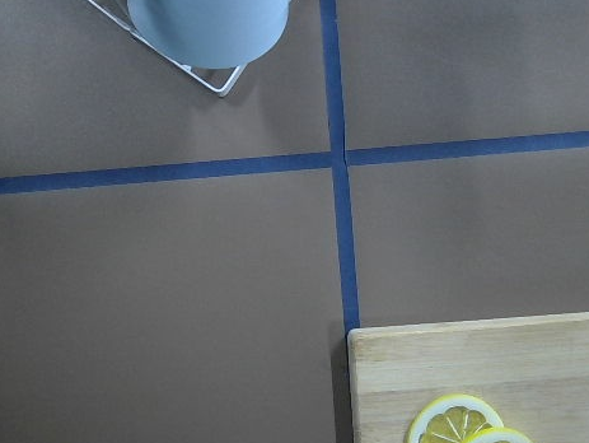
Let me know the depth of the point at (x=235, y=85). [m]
0.369

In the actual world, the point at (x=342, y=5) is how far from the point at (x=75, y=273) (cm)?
23.4

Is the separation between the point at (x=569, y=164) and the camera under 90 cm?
yes

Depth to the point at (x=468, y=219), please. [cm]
37.3

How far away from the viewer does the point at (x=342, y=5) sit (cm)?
37.1

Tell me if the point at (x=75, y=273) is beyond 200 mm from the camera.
yes

